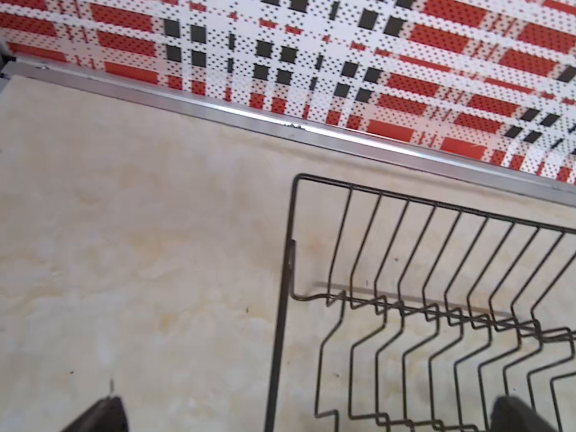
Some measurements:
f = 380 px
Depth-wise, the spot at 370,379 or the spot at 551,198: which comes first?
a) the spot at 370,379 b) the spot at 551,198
a) the spot at 370,379
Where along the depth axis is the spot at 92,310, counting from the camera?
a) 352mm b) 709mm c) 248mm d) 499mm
a) 352mm
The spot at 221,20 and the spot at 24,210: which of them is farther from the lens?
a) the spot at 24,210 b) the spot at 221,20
b) the spot at 221,20
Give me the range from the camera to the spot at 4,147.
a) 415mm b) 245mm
a) 415mm
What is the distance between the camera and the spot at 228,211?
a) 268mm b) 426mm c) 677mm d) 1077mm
b) 426mm
